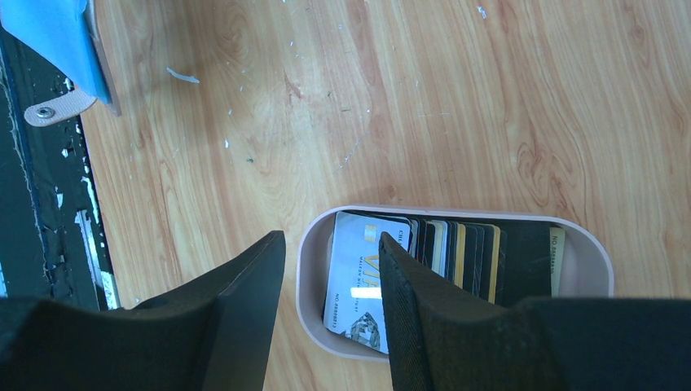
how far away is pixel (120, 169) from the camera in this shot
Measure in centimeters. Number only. 31.2
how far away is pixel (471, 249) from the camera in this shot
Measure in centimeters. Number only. 23.0
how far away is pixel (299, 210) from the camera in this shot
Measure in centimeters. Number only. 28.0
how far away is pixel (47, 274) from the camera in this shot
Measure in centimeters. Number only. 32.7
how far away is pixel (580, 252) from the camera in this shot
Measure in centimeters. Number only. 22.2
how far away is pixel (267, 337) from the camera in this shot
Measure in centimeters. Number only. 11.9
